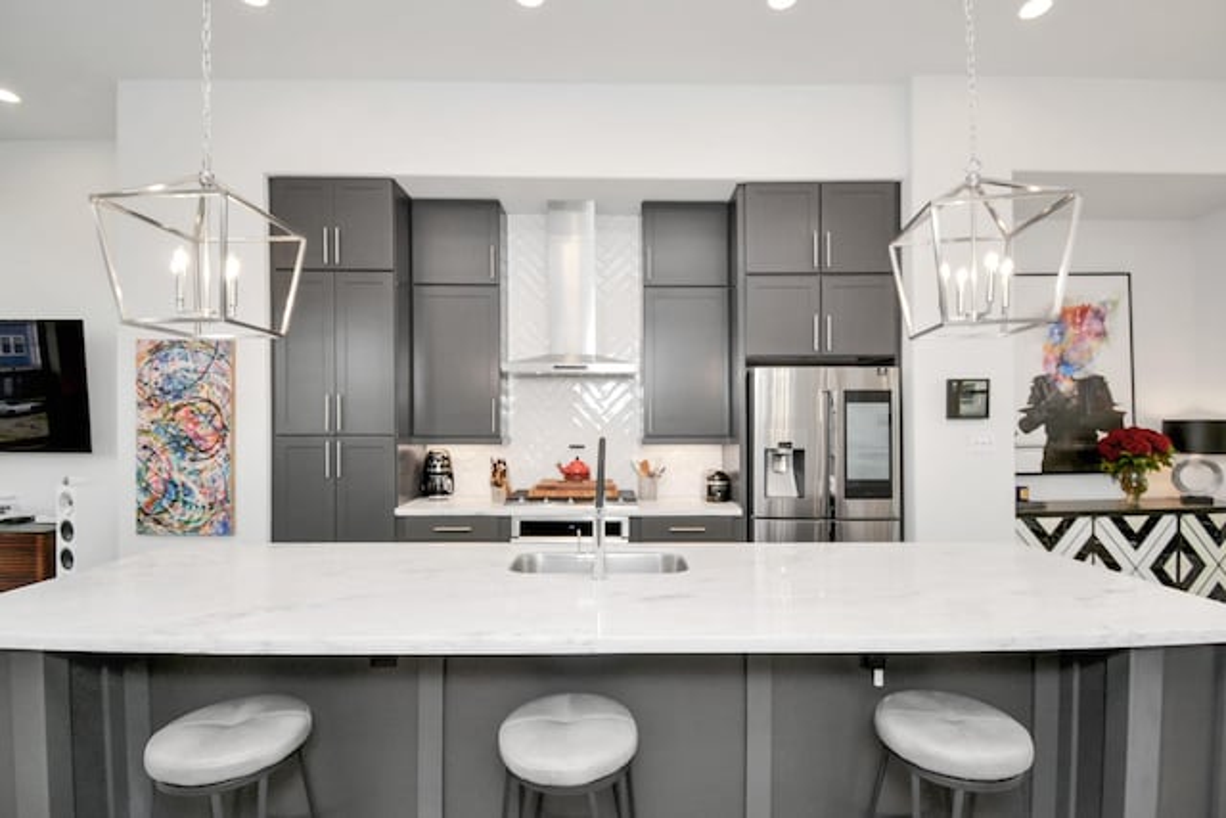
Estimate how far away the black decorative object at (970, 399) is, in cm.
364.3
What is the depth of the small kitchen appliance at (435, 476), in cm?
432.4
